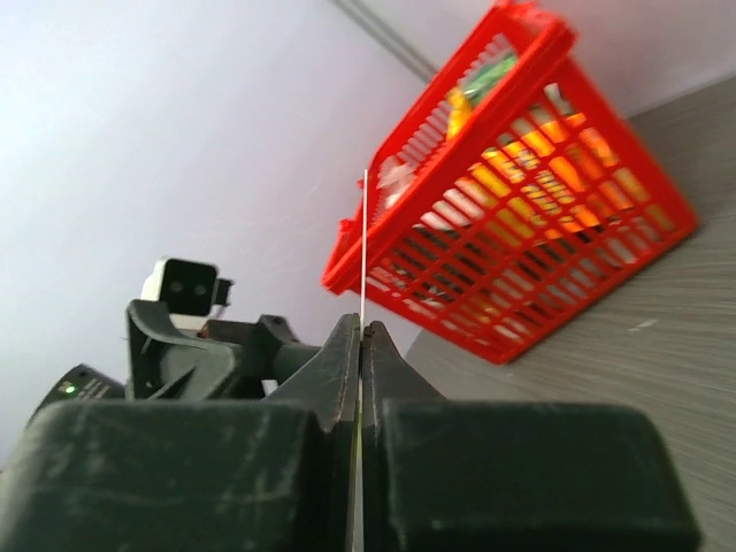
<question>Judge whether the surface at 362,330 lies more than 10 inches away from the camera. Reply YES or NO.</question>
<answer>NO</answer>
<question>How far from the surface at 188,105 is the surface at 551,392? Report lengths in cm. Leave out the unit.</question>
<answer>68.2</answer>
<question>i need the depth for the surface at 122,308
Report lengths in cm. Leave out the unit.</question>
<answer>71.1</answer>
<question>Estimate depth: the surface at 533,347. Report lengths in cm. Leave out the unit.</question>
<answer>51.3</answer>
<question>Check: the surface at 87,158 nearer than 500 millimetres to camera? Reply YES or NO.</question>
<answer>NO</answer>
